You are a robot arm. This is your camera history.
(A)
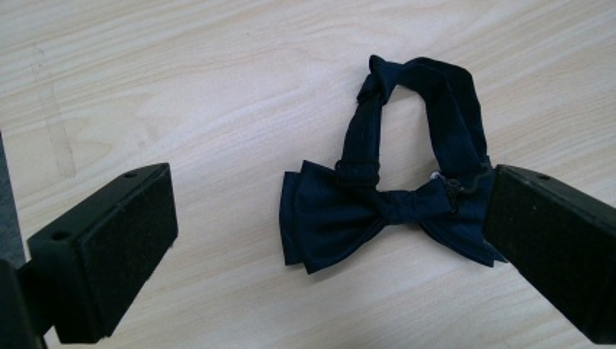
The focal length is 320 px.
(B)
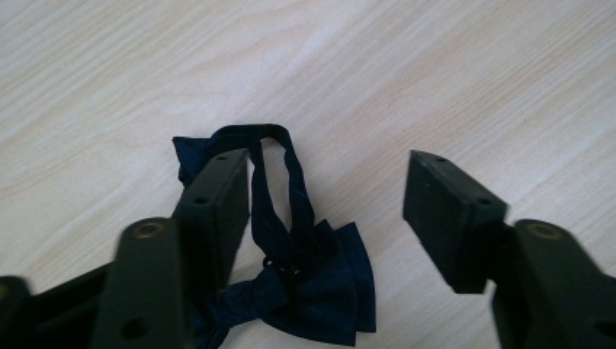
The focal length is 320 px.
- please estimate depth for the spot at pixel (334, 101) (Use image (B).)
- I'd estimate 15.8 cm.
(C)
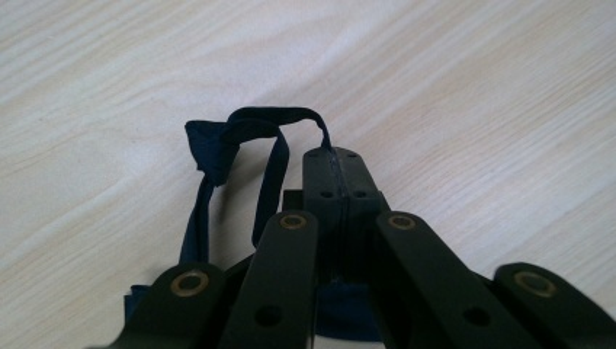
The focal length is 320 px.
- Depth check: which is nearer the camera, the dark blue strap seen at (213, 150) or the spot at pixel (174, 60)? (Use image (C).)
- That would be the dark blue strap seen at (213, 150).
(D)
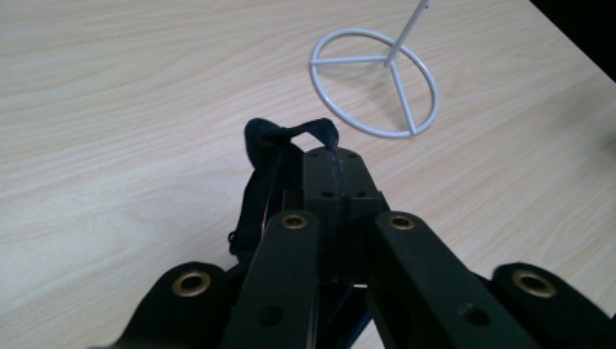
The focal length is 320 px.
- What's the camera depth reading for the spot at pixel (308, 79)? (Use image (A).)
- Its depth is about 18.2 cm.
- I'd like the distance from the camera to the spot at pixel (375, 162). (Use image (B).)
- Looks like 15.2 cm.
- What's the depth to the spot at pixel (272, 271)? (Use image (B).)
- I'd estimate 13.1 cm.
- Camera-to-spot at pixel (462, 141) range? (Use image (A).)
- Its depth is about 14.5 cm.
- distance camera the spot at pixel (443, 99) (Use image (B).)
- The camera is 15.4 cm from the spot at pixel (443, 99).
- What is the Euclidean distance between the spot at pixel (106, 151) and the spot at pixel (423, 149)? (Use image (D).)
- Roughly 25.9 cm.
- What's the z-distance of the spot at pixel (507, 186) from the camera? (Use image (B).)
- I'd say 14.6 cm.
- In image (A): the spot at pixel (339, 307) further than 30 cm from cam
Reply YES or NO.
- NO.
